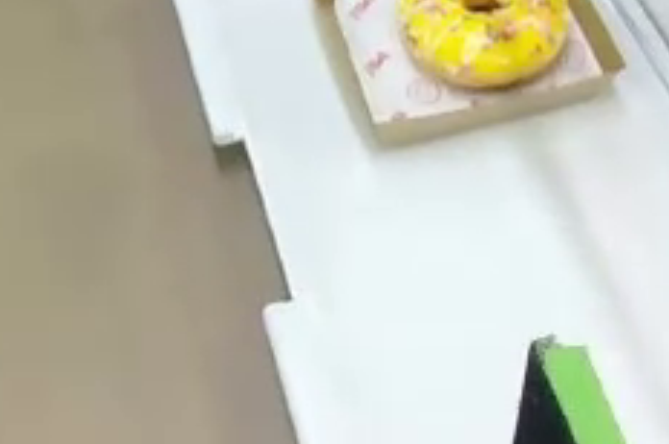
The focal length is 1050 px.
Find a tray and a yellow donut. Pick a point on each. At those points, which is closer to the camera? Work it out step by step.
Tray: pixel (638, 255), depth ≈ 48.1 cm
Yellow donut: pixel (485, 18), depth ≈ 55.3 cm
Compare the depths: 48.1 < 55.3
Closer: tray
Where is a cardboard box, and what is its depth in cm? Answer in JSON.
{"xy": [497, 105], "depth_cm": 53.1}
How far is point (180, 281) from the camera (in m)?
0.52
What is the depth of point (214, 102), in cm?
54.9
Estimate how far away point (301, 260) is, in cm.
50.3
